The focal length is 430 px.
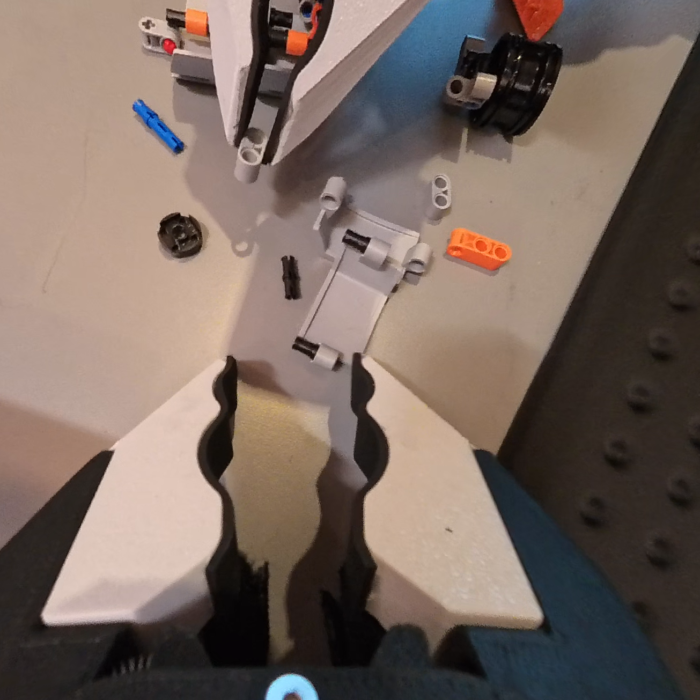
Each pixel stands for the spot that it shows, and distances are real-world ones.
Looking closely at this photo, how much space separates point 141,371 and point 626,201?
208 mm

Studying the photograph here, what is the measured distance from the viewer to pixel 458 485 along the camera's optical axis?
0.276ft

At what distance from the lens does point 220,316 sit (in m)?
0.16

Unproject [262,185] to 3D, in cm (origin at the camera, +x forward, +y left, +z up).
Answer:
(17.8, 3.6, 6.3)

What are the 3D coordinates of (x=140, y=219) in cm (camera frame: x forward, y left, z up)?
(16.1, 8.0, 4.8)

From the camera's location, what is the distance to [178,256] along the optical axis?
158mm

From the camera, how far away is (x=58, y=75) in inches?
6.79

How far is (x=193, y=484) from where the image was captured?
7.8 cm

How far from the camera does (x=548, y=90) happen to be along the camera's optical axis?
7.32 inches

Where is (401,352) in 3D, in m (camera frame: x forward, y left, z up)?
(0.168, -0.018, -0.002)

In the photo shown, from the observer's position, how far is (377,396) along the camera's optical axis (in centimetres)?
11.1

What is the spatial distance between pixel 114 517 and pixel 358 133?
7.01 inches

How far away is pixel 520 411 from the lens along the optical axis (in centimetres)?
17.0

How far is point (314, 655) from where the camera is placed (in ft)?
0.42
